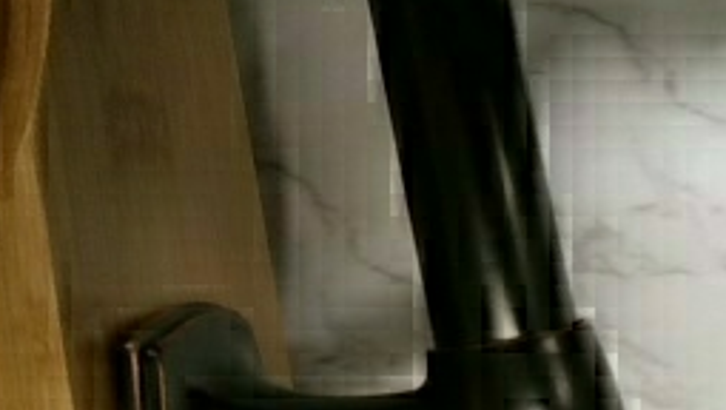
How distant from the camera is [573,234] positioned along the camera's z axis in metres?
0.213

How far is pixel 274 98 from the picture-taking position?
0.226 metres

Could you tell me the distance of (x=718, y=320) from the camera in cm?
20.6

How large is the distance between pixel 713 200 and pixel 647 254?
0.066 ft

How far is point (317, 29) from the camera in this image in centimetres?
22.5

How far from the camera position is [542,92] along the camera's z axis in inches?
8.46

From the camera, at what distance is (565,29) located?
0.214 m

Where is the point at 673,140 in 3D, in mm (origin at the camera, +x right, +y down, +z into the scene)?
(75, -15, 209)

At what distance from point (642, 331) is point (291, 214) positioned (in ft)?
0.296

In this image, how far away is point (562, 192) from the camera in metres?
0.213

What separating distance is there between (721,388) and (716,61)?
78 mm

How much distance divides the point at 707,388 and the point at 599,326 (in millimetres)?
28

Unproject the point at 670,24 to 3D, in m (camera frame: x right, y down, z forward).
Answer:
(0.075, -0.044, 0.210)

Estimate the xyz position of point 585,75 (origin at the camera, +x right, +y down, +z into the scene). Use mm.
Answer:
(55, -32, 213)

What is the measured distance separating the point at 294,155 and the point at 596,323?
0.280 ft

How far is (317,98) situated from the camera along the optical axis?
0.224 meters

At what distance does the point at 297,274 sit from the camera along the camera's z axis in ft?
0.735

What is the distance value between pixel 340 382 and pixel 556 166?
0.249ft
